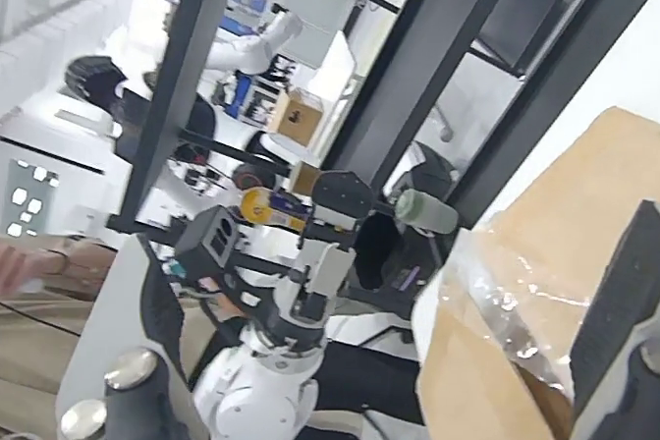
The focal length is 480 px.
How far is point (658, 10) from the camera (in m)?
0.482
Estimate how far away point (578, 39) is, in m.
0.997
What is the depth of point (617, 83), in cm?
50.3
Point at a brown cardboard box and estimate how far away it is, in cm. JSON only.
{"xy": [298, 112], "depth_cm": 158.4}
